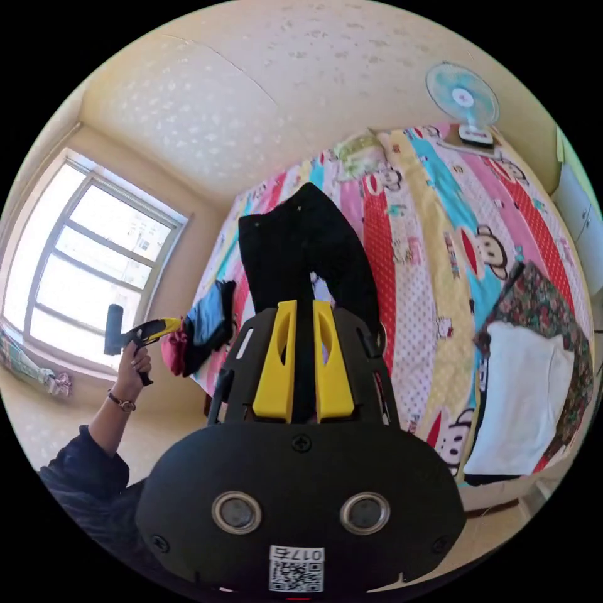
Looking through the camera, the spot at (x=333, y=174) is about 76.5 cm away.
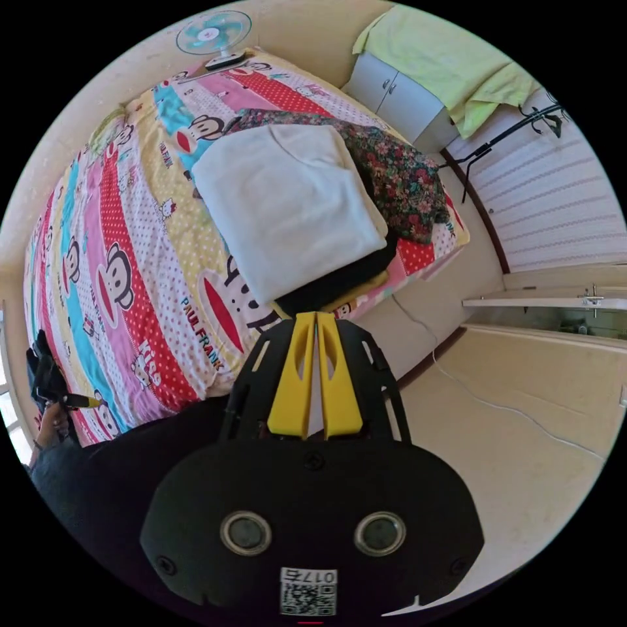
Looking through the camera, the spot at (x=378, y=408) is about 6.4 cm away.
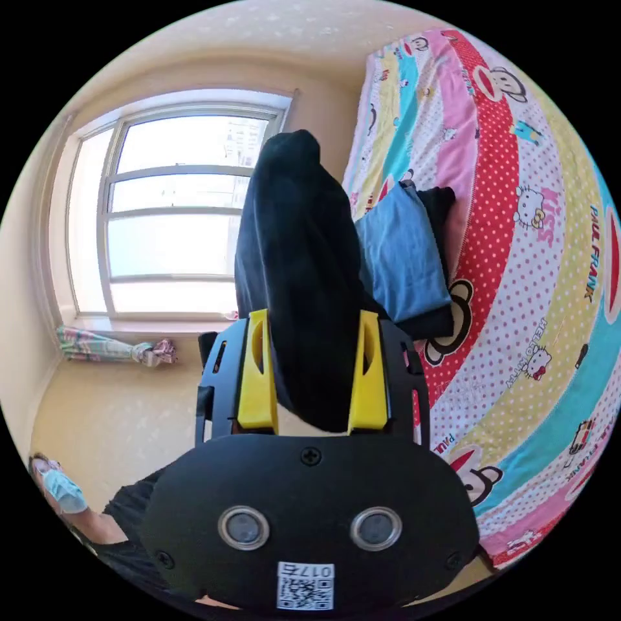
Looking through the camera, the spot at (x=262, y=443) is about 4.7 cm away.
